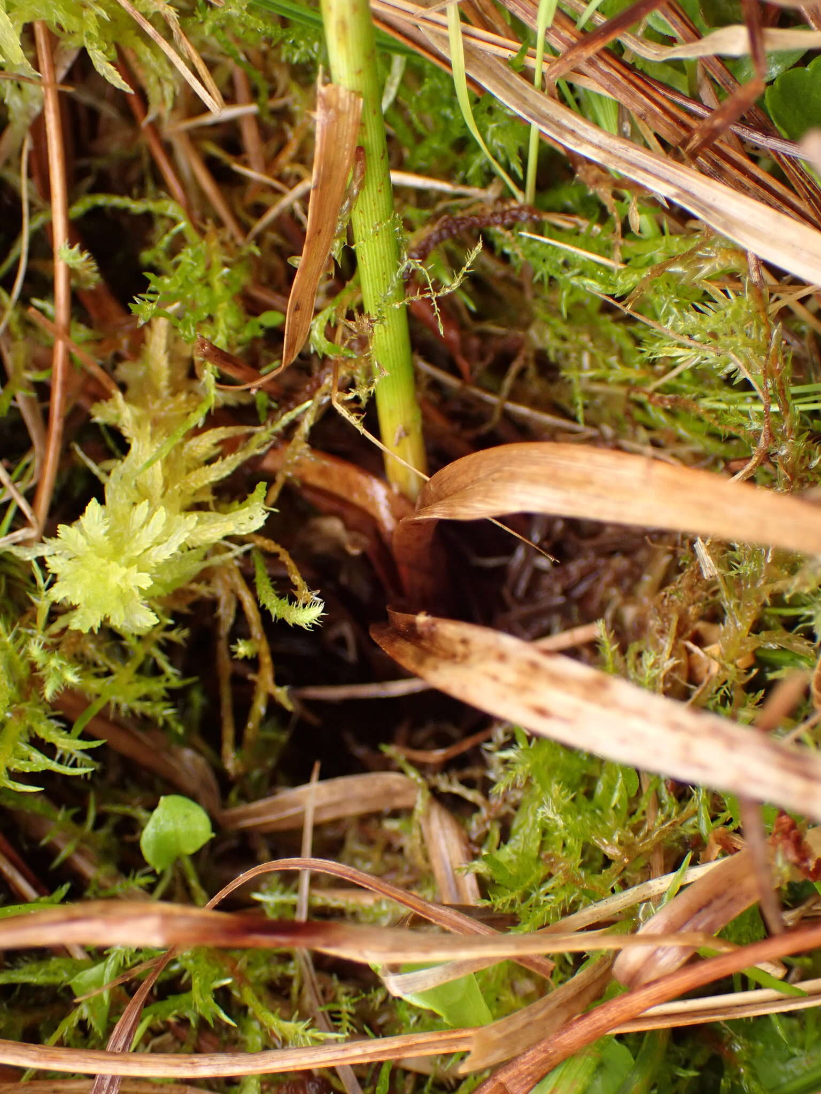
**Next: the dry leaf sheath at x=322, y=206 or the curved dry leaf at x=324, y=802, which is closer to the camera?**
dry leaf sheath

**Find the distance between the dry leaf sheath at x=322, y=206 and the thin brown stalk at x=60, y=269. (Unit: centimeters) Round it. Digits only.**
3

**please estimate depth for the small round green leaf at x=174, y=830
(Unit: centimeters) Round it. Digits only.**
8

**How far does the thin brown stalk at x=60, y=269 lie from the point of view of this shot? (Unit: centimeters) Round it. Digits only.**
8

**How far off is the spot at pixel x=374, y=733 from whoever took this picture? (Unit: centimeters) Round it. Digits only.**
9

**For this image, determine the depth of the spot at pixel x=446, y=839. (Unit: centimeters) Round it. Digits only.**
8

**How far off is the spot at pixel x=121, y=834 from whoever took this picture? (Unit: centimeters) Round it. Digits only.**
9

